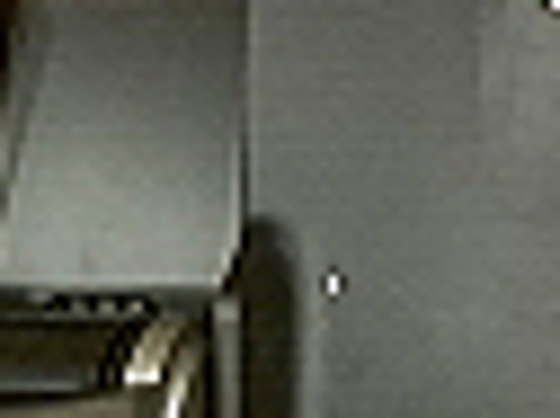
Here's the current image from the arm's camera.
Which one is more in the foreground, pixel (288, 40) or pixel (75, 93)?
pixel (288, 40)
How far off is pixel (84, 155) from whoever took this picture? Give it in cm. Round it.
50
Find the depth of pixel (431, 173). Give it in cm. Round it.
41
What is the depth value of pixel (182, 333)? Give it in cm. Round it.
36
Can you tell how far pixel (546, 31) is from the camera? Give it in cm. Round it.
40
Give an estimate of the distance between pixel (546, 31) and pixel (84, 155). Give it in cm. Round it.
28
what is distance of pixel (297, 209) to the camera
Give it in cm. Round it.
41
